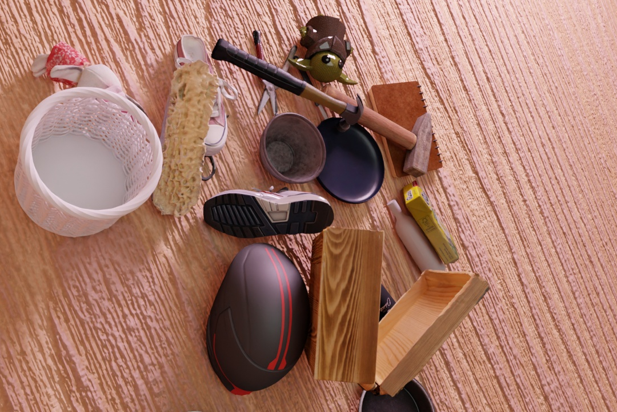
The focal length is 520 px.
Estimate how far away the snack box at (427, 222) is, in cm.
119.2
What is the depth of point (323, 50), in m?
1.108
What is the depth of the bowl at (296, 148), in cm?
105.7
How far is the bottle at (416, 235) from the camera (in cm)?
118.9
